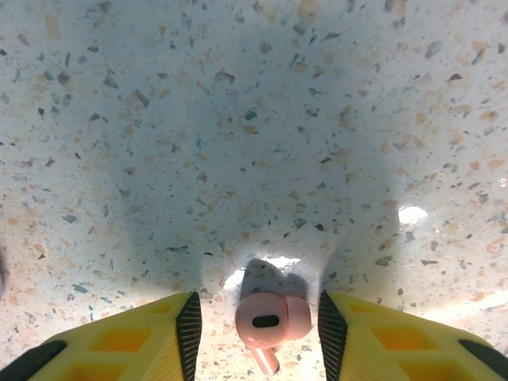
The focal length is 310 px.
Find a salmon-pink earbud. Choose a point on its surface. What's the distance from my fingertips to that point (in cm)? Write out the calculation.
Where the fingertips would meet: at (259, 309), depth ~ 9.3 cm
Salmon-pink earbud: at (271, 317), depth ~ 8.5 cm
Forward = object depth - fingertip depth = 8.5 - 9.3 = -0.8 cm
Right of the fingertips ~ 0.3 cm
Down from the fingertips ~ -0.1 cm
Distance = sqrt(forward**2 + right**2 + down**2) = sqrt((-0.8)**2 + 0.3**2 + (-0.1)**2) = 0.9 cm
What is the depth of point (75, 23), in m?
0.073
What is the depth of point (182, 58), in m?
0.073
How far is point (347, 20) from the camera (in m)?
0.066
